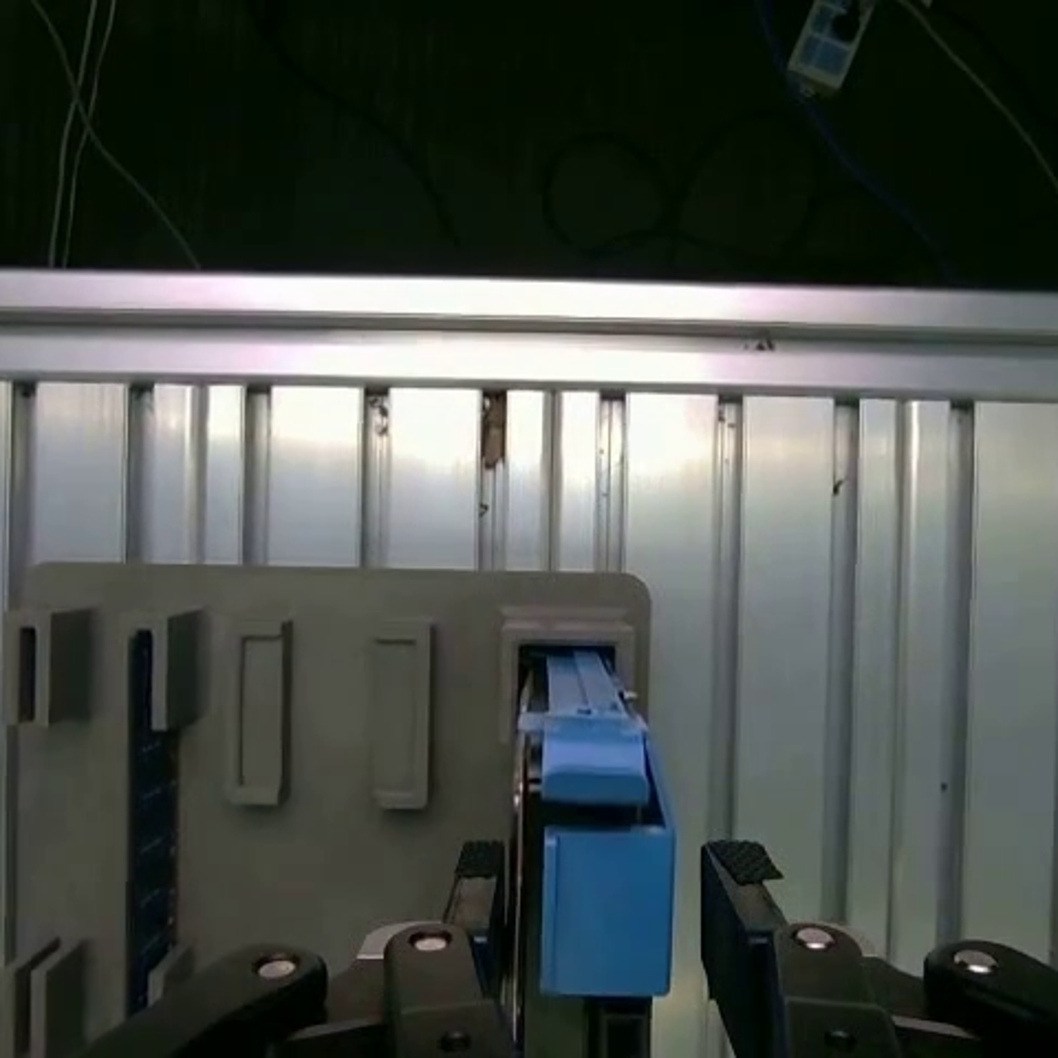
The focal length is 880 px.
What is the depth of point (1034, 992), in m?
0.10
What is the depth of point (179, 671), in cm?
27.2
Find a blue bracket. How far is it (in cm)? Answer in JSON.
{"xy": [607, 869], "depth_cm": 13.6}
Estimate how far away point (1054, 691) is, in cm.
29.9
